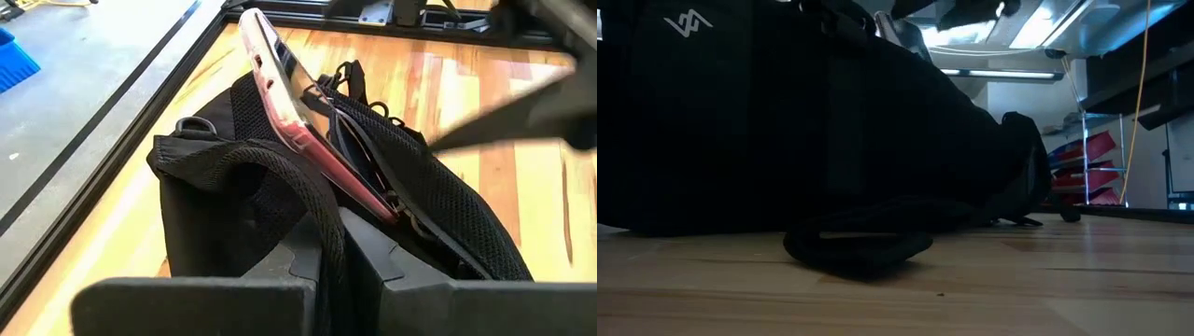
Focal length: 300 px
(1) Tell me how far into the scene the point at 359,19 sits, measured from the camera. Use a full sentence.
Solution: The point at 359,19 sits 64.5 centimetres from the camera.
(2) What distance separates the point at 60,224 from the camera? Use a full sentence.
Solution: As far as I can tell, the point at 60,224 is 42.3 centimetres from the camera.
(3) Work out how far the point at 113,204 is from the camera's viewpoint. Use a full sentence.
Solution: The range from the camera to the point at 113,204 is 44.5 centimetres.
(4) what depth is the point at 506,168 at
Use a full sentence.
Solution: From the lens, the point at 506,168 is about 43.0 centimetres away.
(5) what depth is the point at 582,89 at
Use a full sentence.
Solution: The estimated depth of the point at 582,89 from the camera is 13.2 centimetres.
